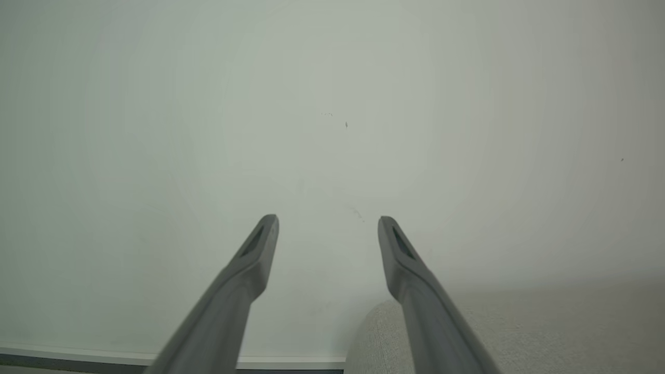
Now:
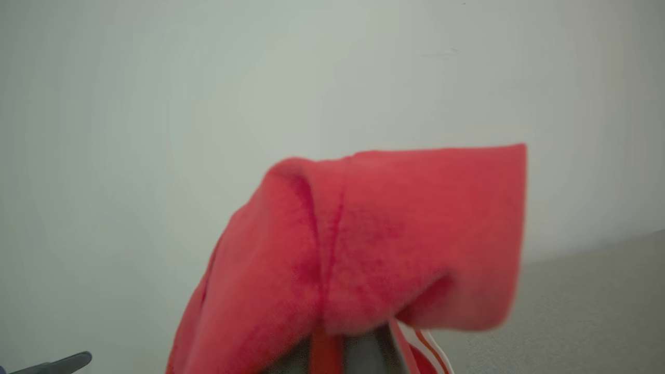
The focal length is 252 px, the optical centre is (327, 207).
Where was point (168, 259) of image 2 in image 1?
[162, 187]
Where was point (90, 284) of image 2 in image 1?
[62, 202]
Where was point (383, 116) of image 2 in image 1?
[480, 45]
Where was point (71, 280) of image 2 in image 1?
[40, 192]
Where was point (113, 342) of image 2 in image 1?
[84, 276]
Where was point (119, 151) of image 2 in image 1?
[117, 27]
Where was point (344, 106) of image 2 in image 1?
[432, 20]
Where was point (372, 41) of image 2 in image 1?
out of view
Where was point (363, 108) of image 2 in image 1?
[458, 29]
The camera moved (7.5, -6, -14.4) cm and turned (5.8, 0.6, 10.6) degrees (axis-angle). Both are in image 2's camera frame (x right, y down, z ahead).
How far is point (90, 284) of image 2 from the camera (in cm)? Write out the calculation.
In image 1: (62, 202)
Lens distortion: too large to triangulate
Estimated depth ≈ 61.8 cm
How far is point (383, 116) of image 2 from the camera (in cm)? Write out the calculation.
In image 1: (480, 45)
Lens distortion: too large to triangulate
Estimated depth ≈ 58.2 cm
